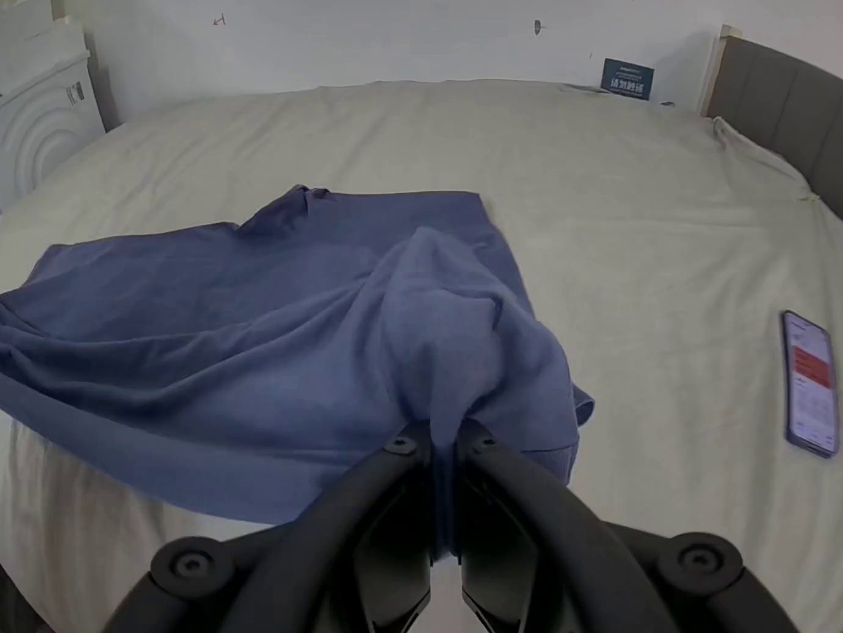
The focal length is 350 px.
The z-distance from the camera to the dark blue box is 88.7 cm.
